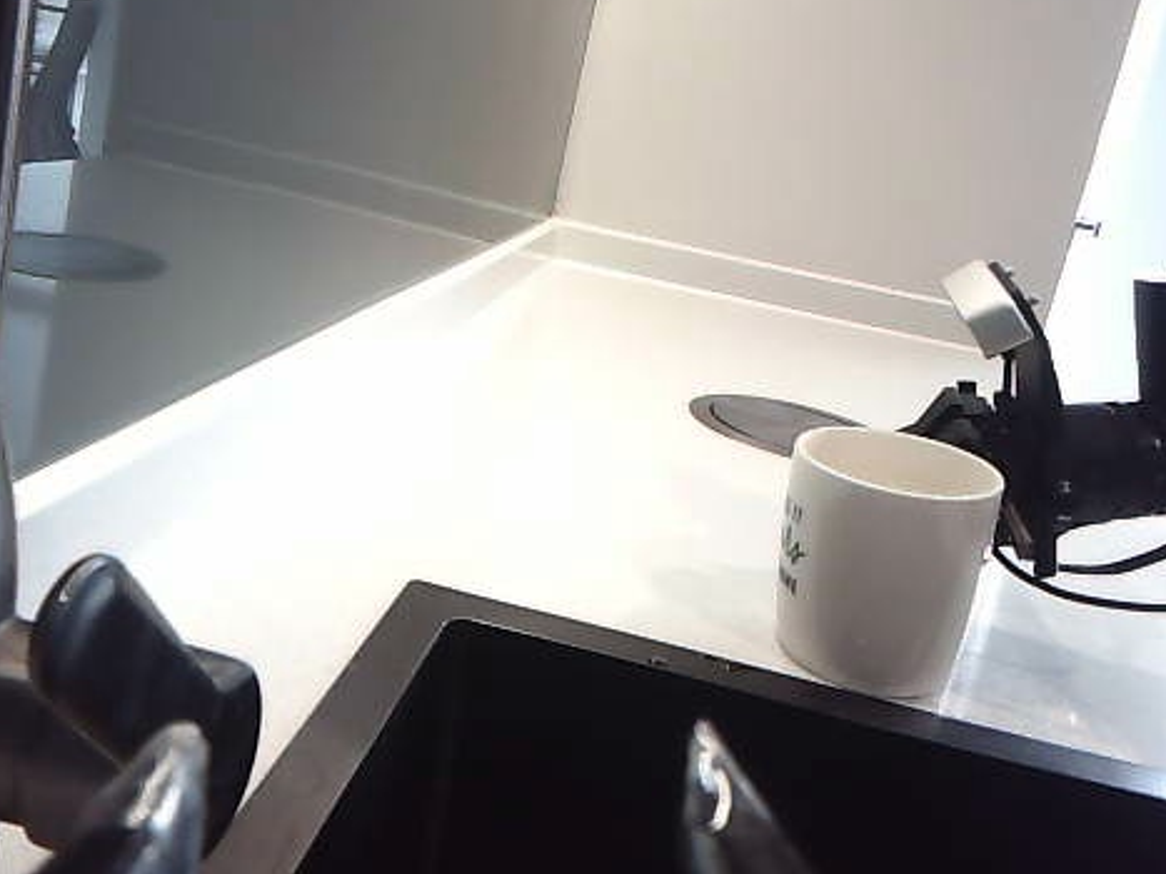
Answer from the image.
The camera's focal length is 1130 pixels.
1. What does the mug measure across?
3.1in
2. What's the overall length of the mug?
4.8in
